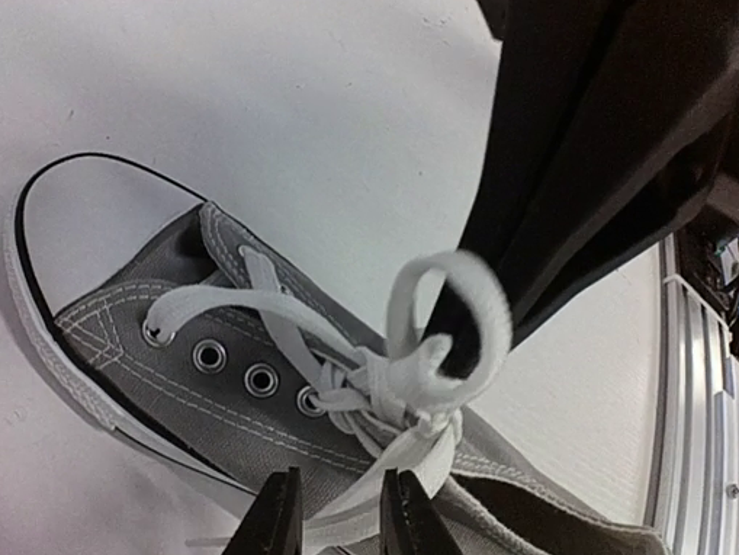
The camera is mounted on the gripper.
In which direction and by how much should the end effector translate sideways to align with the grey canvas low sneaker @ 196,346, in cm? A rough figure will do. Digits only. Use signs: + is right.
-4
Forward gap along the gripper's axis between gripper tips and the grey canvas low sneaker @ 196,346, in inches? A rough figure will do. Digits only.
2
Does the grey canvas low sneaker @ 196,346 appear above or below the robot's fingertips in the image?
above
